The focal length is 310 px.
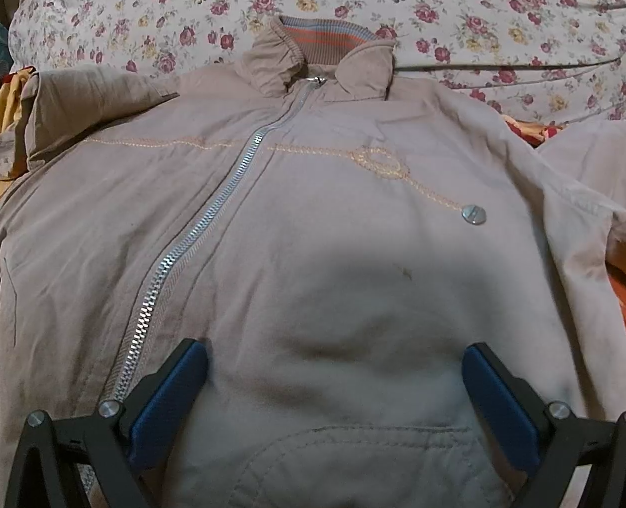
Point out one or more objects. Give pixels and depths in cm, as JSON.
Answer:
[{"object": "jacket", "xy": [347, 225], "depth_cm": 14.5}]

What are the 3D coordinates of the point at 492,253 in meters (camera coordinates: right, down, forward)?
(0.091, -0.001, 0.136)

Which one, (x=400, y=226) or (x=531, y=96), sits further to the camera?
(x=531, y=96)

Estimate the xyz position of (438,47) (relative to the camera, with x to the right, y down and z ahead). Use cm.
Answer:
(13.8, -23.5, 26.7)

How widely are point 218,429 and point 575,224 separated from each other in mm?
171

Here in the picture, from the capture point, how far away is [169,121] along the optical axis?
0.241 m

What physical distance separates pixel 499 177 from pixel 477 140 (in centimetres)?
4.0

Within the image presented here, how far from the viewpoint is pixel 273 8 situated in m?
0.283

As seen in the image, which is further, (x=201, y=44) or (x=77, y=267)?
(x=201, y=44)

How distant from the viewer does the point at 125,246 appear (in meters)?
0.129

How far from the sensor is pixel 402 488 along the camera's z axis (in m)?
0.068

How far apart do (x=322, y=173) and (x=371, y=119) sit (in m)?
0.087

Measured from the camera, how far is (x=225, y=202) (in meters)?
0.157

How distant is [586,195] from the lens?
0.353ft

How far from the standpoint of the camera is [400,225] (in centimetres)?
14.7

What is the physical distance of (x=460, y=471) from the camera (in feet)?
0.231

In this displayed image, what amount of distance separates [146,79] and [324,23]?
210 mm

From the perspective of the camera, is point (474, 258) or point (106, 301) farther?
point (474, 258)
